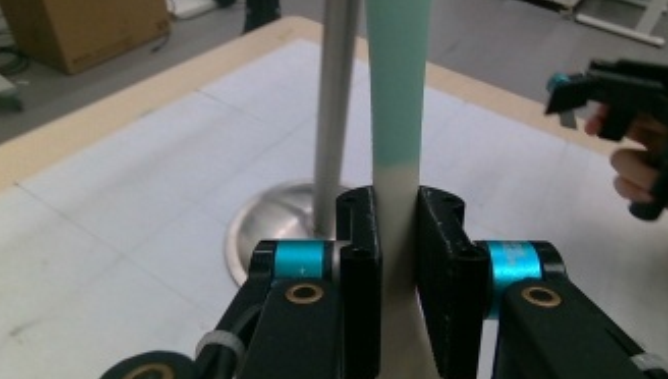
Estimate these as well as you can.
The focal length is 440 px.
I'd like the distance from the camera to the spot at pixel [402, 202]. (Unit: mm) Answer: 92 mm
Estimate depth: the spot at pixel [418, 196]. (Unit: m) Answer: 0.094 m
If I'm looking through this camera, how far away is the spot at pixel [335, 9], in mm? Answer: 223 mm
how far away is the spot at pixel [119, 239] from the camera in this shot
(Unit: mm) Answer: 340 mm
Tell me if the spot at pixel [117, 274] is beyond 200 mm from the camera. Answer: Yes
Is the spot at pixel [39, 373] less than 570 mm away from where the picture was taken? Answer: Yes
